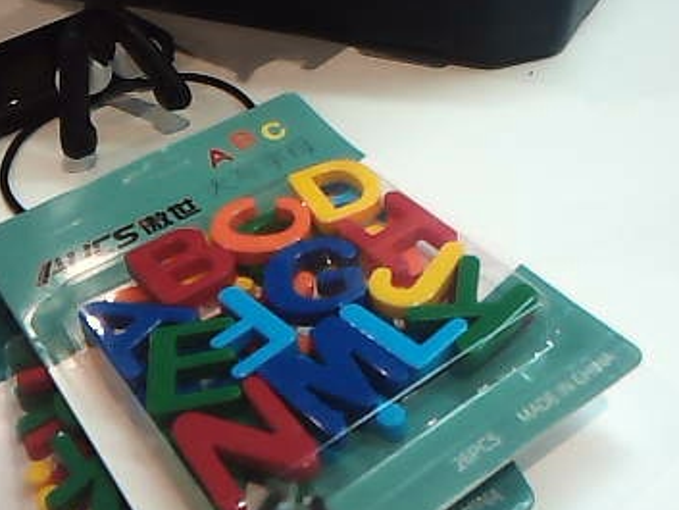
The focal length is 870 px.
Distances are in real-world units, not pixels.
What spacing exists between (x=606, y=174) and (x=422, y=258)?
0.121 metres

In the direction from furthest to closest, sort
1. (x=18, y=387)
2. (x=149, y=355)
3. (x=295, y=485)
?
(x=18, y=387) → (x=149, y=355) → (x=295, y=485)

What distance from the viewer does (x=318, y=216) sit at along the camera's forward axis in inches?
10.84

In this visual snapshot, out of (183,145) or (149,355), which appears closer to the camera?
(149,355)

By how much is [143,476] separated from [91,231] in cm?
10.2

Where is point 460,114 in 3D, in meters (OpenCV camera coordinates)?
(0.055, -0.063, 0.388)

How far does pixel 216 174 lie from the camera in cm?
31.6

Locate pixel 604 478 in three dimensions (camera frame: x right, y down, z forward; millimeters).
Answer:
(72, 61, 242)

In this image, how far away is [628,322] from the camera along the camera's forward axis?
0.283m

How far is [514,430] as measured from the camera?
0.223 m

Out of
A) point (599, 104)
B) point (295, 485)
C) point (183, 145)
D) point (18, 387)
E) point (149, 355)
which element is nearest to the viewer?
point (295, 485)

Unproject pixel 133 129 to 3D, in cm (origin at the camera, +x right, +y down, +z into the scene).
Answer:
(-9.5, -5.8, 40.6)

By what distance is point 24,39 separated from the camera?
46.4 cm

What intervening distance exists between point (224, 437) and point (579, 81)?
0.261 metres

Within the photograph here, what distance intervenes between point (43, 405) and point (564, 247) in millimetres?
180

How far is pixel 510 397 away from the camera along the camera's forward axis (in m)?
0.230

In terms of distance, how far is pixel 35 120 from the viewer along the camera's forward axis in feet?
1.367

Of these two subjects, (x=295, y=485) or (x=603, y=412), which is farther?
(x=603, y=412)

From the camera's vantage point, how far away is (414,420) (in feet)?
0.741

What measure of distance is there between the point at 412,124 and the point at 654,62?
122 millimetres

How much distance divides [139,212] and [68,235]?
0.94 inches

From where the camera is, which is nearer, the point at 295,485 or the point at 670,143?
the point at 295,485

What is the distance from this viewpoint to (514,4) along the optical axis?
1.283 feet
